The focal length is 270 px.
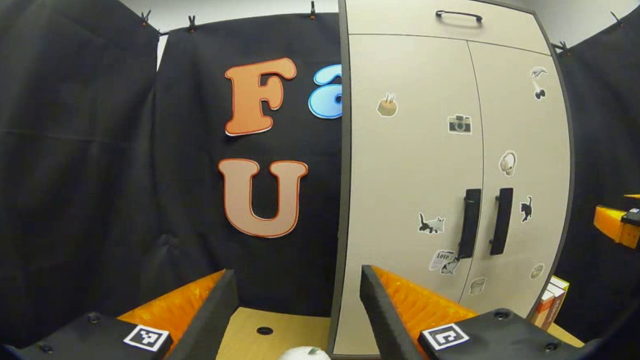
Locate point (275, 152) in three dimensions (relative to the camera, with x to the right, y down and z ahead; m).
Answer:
(-0.173, -0.121, 1.010)

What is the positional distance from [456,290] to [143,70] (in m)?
1.399

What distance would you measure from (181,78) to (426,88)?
42.12 inches

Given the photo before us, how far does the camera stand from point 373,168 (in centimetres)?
49.6

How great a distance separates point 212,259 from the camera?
1.097 metres

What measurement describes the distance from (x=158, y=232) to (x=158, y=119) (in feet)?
1.868

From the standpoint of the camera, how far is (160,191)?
0.977 m

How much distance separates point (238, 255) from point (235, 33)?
1169mm

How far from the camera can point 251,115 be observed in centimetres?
100.8

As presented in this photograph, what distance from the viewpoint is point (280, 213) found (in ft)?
3.354

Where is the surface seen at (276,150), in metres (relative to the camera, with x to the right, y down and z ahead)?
(-0.170, -0.128, 1.009)

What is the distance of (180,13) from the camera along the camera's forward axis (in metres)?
1.521

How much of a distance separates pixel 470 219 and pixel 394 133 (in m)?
0.241

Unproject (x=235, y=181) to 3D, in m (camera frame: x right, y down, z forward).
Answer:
(-0.343, 0.010, 1.031)

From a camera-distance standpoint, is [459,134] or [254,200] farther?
[254,200]

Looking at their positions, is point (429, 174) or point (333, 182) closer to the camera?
point (429, 174)

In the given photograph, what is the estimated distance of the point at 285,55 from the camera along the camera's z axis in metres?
0.988

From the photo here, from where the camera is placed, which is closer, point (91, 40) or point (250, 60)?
point (91, 40)

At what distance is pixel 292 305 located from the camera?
1071 millimetres

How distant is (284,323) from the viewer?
93.5 cm

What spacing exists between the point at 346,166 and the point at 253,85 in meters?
0.729
